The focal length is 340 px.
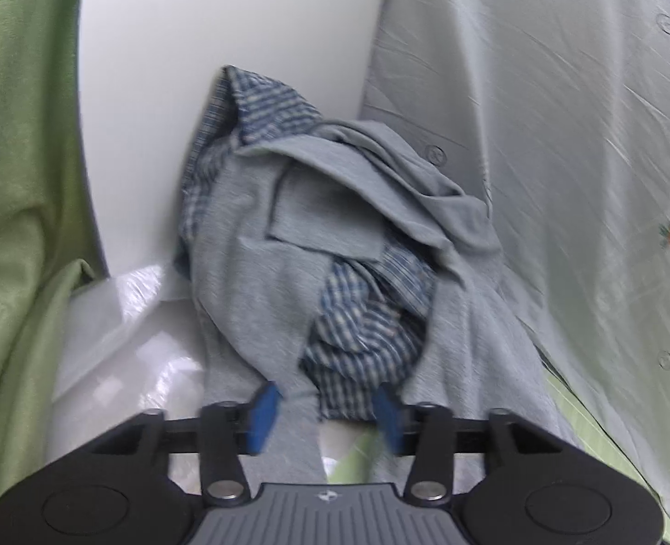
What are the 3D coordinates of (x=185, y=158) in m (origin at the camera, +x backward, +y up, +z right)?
(-0.274, 0.105, -0.132)

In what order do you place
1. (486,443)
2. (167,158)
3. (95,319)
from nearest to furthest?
(486,443), (95,319), (167,158)

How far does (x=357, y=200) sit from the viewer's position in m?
0.283

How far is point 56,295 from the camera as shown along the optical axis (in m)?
0.209

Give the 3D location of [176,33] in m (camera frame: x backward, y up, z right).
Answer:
(-0.195, 0.187, -0.118)

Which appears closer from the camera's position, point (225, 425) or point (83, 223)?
point (225, 425)

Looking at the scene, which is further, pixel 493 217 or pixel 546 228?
pixel 493 217

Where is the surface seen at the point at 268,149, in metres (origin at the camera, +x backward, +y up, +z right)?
(-0.261, 0.100, -0.053)

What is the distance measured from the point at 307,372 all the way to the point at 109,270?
0.197 meters

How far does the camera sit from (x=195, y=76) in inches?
9.27

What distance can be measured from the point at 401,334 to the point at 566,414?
33.7 cm

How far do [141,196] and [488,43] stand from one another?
42.8 centimetres

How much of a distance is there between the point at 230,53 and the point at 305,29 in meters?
0.106

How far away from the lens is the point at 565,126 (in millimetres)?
318

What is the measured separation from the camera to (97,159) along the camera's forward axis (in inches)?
7.87

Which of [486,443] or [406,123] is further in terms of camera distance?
[406,123]

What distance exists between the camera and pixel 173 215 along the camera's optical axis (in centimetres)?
29.3

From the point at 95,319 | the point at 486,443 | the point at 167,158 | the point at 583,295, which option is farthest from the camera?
the point at 583,295

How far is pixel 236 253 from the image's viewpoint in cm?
24.4

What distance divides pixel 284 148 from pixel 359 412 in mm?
232

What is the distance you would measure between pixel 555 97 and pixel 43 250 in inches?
22.41

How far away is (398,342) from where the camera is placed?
280 millimetres

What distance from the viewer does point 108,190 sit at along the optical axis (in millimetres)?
221
